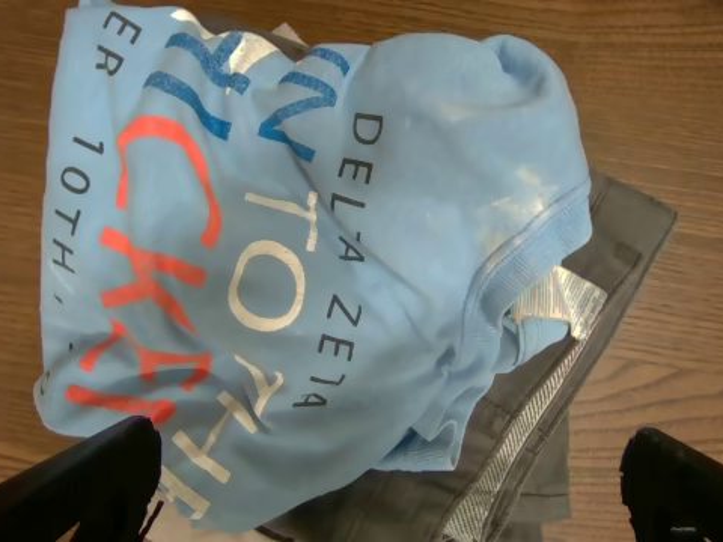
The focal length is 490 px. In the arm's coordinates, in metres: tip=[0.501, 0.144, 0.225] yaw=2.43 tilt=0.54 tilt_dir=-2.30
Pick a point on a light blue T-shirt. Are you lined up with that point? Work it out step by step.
Light blue T-shirt: pixel (314, 210)
Going straight down, the gripper lands at: (389, 372)
Offset right in the picture ≈ -0.031 m
Offset up in the picture ≈ 0.067 m
Picture right, in the arm's axes = (cos(yaw), sin(yaw)) = (cos(2.43), sin(2.43)) = (-0.757, 0.653)
Picture up, in the arm's axes = (-sin(yaw), cos(yaw)) = (-0.653, -0.757)
Move = offset right × picture right + offset up × picture up = -0.031 × (-0.757, 0.653) + 0.067 × (-0.653, -0.757) = (-0.020, -0.071) m
Goal = tip + move = (0.501, 0.144) + (-0.020, -0.071) = (0.481, 0.073) m
Length of the move = √((-0.020)² + (-0.071)²) = 0.074 m
Lined up (within 0.02 m)? 0.074 ≥ 0.02, so no
